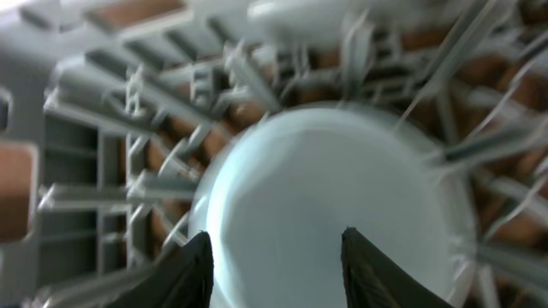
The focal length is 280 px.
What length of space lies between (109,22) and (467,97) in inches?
9.04

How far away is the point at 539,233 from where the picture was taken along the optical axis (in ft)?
0.51

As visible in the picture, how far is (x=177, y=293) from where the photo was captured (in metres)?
0.07

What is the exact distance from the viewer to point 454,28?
6.73 inches

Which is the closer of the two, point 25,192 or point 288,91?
point 288,91

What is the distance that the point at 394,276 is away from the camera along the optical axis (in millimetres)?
61

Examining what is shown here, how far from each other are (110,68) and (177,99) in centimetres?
8.9

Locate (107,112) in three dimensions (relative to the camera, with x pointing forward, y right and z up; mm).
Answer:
(184, -109, 27)

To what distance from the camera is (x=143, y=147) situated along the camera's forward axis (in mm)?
230

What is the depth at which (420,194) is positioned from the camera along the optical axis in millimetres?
114

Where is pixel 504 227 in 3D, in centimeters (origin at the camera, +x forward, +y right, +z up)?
(15.7, 13.3, -4.3)

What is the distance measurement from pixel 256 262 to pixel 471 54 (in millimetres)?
176

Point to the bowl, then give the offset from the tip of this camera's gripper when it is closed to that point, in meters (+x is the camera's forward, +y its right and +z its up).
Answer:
[333,197], offset (0.022, 0.026, 0.016)

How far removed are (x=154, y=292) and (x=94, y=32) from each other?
0.18 metres

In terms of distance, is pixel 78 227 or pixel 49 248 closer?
pixel 49 248

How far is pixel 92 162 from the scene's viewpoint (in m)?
0.23

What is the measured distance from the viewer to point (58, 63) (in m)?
0.20

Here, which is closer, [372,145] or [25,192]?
[372,145]
